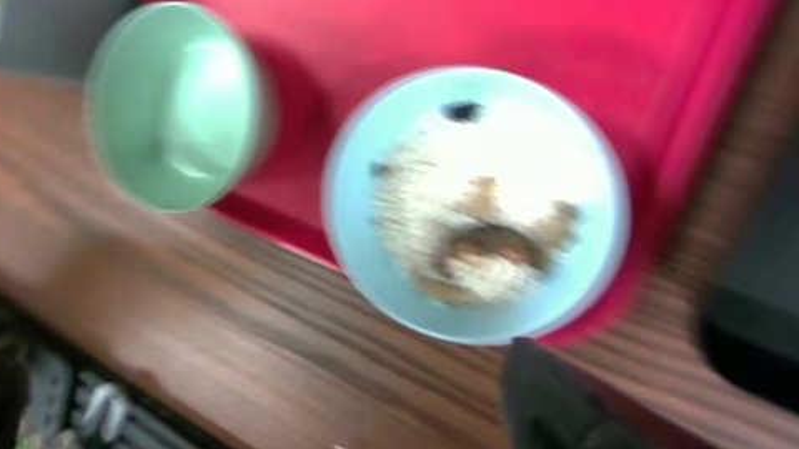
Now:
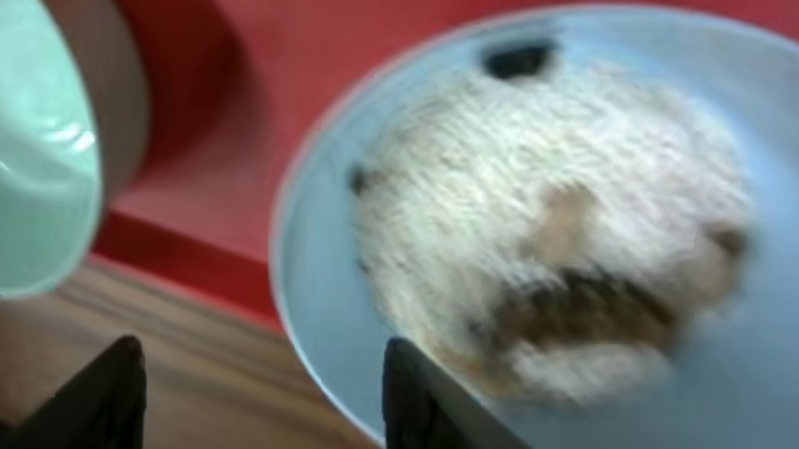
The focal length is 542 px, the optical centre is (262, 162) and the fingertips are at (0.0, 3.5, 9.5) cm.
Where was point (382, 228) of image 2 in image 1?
[386, 199]
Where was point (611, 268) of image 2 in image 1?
[506, 222]
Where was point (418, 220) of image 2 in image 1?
[407, 194]
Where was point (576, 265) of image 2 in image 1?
[488, 218]
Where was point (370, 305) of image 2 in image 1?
[377, 245]
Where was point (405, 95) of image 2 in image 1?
[405, 127]
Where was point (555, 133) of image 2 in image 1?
[480, 150]
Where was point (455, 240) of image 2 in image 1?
[425, 205]
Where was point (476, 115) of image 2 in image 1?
[441, 139]
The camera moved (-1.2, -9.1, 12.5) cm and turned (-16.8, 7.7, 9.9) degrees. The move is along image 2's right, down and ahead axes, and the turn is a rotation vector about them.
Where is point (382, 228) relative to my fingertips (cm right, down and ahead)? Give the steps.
Same point in image 1: (386, 199)
Lens distortion: small
Without the rotation = (386, 199) rotated by (16.8, -7.7, -9.9) degrees = (304, 23)
Shift in y = 23 - 228 = -205 px
Pixels from centre = 23 - 162 = -139 px
Depth = (focal length × move down - pixels from centre × move ahead) / shift = (542 × (-9.1) - (-139) × 12.5) / (-205) = (-4932.2 - (-1737.5)) / (-205) = -3194.7 / (-205) = 15.6 cm
Right of the camera = (x - centre x) × depth / focal length = (382 - 262) × 15.6 / 542 = 3.5 cm
Down from the camera = (y - centre y) × depth / focal length = (228 - 162) × 15.6 / 542 = 1.9 cm
From the fingertips = (right, down, depth) - fingertips = (3.5, 1.9, 15.6) - (0.0, 3.5, 9.5) = (3.5, -1.6, 6.1) cm
Between the fingers? no
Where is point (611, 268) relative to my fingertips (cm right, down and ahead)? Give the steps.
Same point in image 1: (506, 222)
Lens distortion: small
Without the rotation = (506, 222) rotated by (16.8, -7.7, -9.9) degrees = (420, 27)
Shift in y = 27 - 268 = -241 px
Pixels from centre = 27 - 162 = -135 px
Depth = (focal length × move down - pixels from centre × move ahead) / shift = (542 × (-9.1) - (-135) × 12.5) / (-241) = (-4932.2 - (-1687.5)) / (-241) = -3244.7 / (-241) = 13.5 cm
Right of the camera = (x - centre x) × depth / focal length = (611 - 262) × 13.5 / 542 = 8.7 cm
Down from the camera = (y - centre y) × depth / focal length = (268 - 162) × 13.5 / 542 = 2.6 cm
From the fingertips = (right, down, depth) - fingertips = (8.7, 2.6, 13.5) - (0.0, 3.5, 9.5) = (8.7, -0.9, 4.0) cm
Between the fingers? no
